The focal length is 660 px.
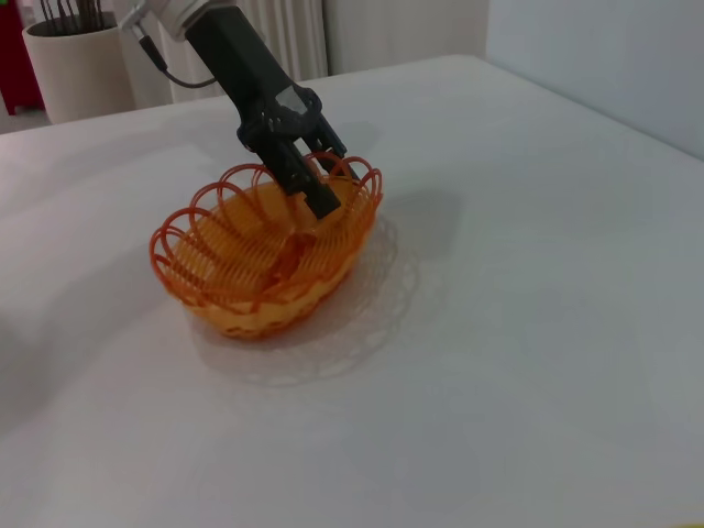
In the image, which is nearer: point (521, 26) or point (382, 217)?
point (382, 217)

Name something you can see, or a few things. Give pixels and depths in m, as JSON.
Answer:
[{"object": "basket", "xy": [267, 249], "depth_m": 0.419}]

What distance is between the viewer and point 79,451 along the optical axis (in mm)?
305

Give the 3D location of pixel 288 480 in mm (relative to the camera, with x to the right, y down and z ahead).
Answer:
(-30, 91, 284)

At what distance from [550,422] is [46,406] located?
0.242m

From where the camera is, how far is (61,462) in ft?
0.985

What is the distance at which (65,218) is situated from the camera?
50.0 cm

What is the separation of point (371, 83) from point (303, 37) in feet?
2.998

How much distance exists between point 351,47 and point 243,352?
1.236 m

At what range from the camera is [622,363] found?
0.331 m

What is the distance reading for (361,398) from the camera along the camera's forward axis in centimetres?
32.1

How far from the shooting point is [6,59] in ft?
6.576

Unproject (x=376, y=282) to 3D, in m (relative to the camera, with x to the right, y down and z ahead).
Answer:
(0.010, 0.010, 0.403)

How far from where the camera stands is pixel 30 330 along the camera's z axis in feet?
1.261

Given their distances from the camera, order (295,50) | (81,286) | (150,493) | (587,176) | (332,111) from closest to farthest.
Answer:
(150,493) < (81,286) < (587,176) < (332,111) < (295,50)

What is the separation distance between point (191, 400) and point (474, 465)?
139 millimetres

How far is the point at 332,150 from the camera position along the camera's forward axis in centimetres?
43.0
